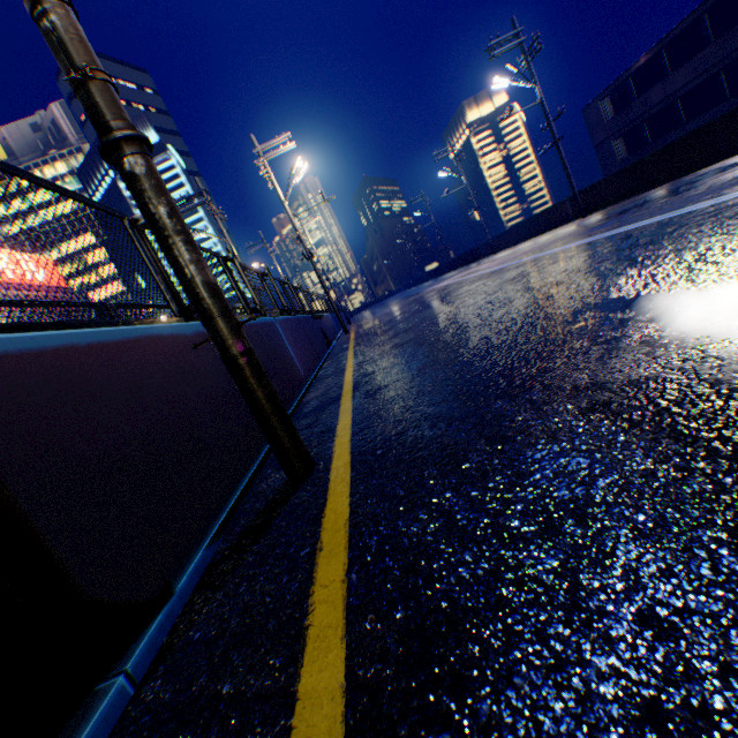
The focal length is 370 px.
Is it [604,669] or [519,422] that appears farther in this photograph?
[519,422]

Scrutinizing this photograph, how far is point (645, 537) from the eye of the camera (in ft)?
3.03

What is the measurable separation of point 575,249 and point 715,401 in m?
7.31

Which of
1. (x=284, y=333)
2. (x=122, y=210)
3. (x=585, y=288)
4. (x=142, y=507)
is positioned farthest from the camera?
(x=122, y=210)

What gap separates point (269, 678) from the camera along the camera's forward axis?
104cm

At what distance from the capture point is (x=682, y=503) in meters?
0.97

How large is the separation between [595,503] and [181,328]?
305 cm

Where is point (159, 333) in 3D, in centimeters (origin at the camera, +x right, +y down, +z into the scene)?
(-152, -26, 268)

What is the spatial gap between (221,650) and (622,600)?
1.21m

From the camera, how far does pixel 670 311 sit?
221 cm

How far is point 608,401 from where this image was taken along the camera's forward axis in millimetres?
1590

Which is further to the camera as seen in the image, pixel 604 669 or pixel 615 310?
pixel 615 310

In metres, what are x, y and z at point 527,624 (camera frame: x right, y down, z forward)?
(0.37, 0.59, 0.86)

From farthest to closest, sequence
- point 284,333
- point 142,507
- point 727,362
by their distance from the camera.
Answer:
point 284,333, point 142,507, point 727,362

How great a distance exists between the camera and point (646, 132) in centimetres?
2580

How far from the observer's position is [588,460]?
129cm

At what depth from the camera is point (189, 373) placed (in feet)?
9.31

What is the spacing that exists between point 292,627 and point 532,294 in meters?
4.79

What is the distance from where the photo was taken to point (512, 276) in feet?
27.0

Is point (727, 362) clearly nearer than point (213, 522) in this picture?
Yes

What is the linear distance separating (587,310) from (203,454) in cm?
315

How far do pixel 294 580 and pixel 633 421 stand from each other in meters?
1.42

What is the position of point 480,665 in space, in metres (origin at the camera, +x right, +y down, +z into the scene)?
(0.25, 0.66, 0.82)
